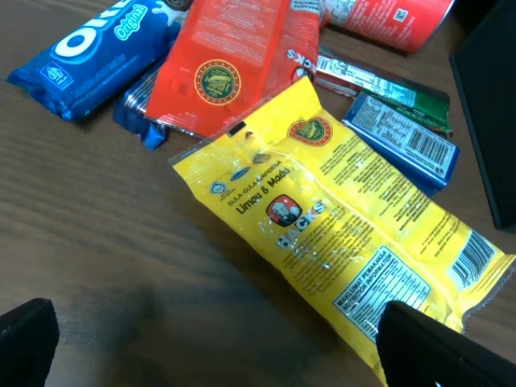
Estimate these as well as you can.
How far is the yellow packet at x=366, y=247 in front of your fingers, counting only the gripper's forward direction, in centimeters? Around 7.7 centimeters to go.
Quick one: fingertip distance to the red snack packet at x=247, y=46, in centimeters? The gap is 18.1 centimeters.
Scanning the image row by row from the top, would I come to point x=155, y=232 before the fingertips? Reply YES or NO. YES.
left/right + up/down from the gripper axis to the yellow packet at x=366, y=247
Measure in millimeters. Shift 78 millimeters to the right and 30 millimeters down.
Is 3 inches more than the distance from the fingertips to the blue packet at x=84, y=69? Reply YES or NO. NO.
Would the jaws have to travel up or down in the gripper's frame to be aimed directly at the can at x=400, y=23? For pointing at the can at x=400, y=23, the required vertical shift in the gripper's own frame is up.
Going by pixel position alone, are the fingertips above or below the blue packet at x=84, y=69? The fingertips appear below the blue packet at x=84, y=69 in the image.
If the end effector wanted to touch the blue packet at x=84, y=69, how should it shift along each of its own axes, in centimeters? In the end effector's own frame, reaching the blue packet at x=84, y=69 takes a move of 7.7 centimeters to the left, 4.8 centimeters up and 14.8 centimeters forward.
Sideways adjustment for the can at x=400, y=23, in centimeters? Something like 14.8 centimeters to the right.
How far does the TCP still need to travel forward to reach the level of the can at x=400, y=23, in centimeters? Roughly 23.8 centimeters.
